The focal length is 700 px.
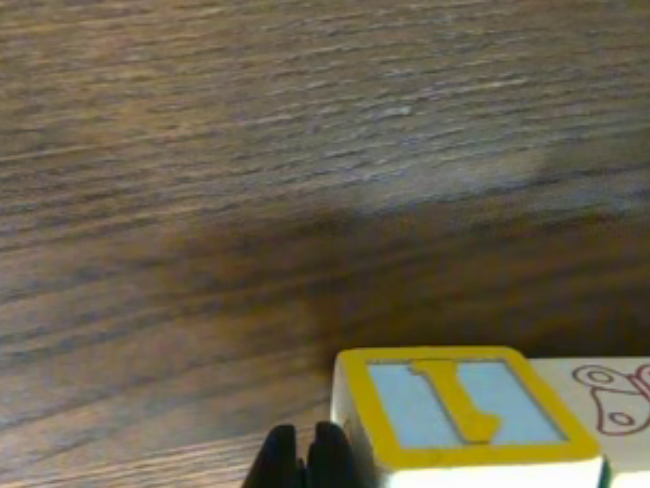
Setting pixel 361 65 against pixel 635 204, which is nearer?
pixel 361 65

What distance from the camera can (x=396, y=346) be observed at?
114 millimetres

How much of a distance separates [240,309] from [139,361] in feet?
0.054

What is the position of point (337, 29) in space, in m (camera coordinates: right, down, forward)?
(0.002, -0.029, 0.095)

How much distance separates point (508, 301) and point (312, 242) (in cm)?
3.6

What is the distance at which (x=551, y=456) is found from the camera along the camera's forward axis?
0.287 ft

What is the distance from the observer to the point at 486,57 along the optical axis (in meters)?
0.102

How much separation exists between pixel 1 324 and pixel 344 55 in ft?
0.197

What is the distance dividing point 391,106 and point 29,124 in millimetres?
49

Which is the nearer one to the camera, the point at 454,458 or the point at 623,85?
the point at 454,458

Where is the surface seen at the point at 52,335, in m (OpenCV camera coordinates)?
(-0.038, 0.013, 0.098)

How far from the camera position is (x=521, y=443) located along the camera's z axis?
89 mm

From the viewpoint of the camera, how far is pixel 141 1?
0.285 ft

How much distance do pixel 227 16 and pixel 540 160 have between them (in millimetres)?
53

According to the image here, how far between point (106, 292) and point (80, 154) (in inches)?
0.78

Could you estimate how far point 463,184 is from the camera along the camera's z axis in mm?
108

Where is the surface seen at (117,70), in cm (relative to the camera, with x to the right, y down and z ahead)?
(-2.7, -2.2, 8.9)

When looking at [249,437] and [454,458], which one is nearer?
[454,458]

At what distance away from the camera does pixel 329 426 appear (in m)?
0.091

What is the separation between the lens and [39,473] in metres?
0.104

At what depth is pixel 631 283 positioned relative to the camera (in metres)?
0.123
